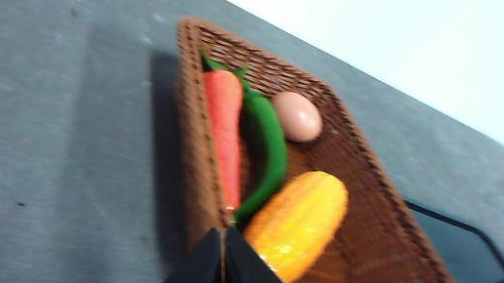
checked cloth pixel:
checked cloth not found
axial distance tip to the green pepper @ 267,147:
23.5 cm
